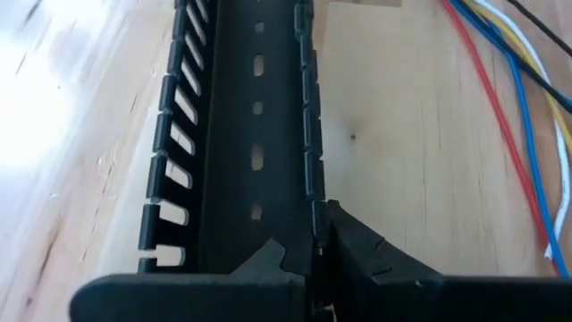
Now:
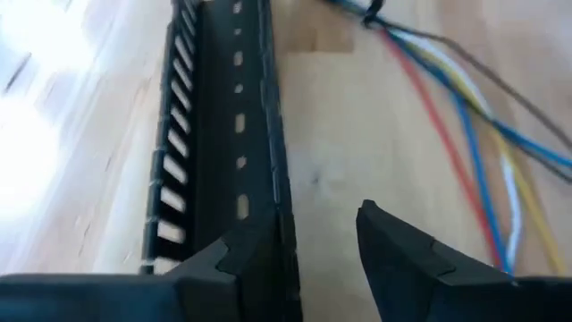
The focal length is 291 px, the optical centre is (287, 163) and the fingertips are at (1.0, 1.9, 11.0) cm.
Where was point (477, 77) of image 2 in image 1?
[538, 38]
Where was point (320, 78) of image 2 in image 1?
[363, 31]
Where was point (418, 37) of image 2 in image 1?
out of view
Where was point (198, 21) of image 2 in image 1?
out of view
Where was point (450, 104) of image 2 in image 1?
[503, 65]
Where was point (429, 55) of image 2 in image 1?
[487, 12]
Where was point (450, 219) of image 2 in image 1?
[493, 187]
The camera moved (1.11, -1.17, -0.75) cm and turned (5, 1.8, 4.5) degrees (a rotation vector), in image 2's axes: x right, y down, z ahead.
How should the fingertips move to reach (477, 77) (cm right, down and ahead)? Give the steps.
Match in image 1: (538, 38)
Lens distortion: small
Without the rotation = (538, 38) rotated by (-5, -1.8, -4.5) degrees = (505, 52)
Shift in x = 505 − 477 = 28 px
Pixels from centre = 505 − 287 = 218 px
Depth = (focal length × move right − pixels from centre × move ahead) ÷ shift = (291 × 1.11 − 218 × (-0.75)) ÷ 28 = (323.01 − (-163.5)) ÷ 28 = 486.51 ÷ 28 = 17.4 cm
Right of the camera ≈ 11.5 cm
Down from the camera ≈ -5.2 cm
Offset = (right, down, depth) − fingertips = (11.5, -5.2, 17.4) − (1.0, 1.9, 11.0) = (10.5, -7.1, 6.4) cm
Is that point where the fingertips would close? no
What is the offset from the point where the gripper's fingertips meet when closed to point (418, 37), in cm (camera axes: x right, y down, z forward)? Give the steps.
Match in image 1: out of view, so can't triangulate
Depth by eye ≈ 18.8 cm
Right of the camera ≈ 8.5 cm
Down from the camera ≈ -8.3 cm
Offset = (right, down, depth) − fingertips = (8.5, -8.3, 18.8) − (1.0, 1.9, 11.0) = (7.5, -10.2, 7.8) cm
Is that point where the fingertips would close? no
